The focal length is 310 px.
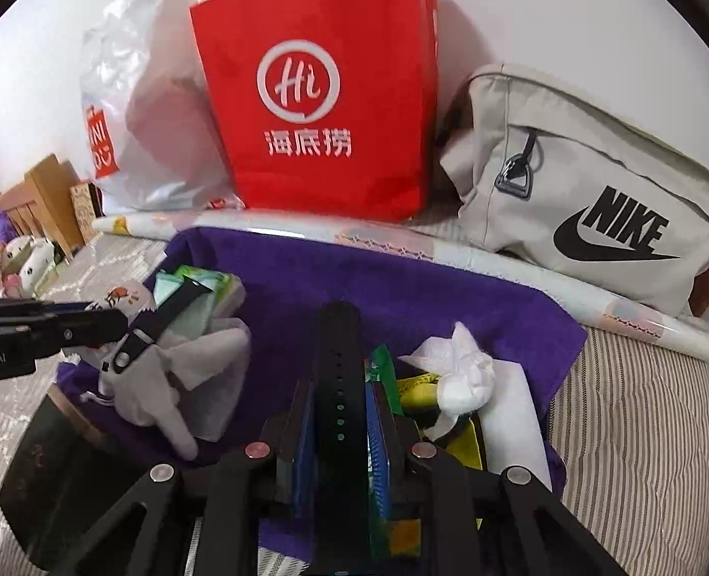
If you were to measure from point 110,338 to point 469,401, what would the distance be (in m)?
0.183

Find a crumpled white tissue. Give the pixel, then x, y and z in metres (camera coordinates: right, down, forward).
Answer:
(461, 372), at (0.048, 0.037, 0.130)

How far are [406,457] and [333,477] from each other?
0.115 ft

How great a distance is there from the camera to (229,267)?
0.281m

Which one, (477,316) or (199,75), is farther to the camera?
(199,75)

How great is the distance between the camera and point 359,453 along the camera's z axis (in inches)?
4.01

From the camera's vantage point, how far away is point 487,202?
0.833ft

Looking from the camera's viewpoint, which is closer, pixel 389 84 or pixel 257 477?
pixel 257 477

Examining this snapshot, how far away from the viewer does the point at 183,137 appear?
30.6 cm

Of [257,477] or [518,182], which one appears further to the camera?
[518,182]

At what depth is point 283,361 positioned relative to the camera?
0.218 metres

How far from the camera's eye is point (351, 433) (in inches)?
4.25

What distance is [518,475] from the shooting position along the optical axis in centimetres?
6.3

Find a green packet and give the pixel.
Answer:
(382, 372)

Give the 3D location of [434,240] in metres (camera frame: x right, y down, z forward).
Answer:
(0.068, -0.041, 0.259)

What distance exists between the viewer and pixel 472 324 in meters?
0.218

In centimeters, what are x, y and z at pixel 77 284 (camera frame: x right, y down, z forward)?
(-38.5, -1.4, 31.0)

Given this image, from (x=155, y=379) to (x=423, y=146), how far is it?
11.30 inches

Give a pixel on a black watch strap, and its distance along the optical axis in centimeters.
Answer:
(338,372), 12.8 centimeters

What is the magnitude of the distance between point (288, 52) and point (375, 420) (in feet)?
0.967
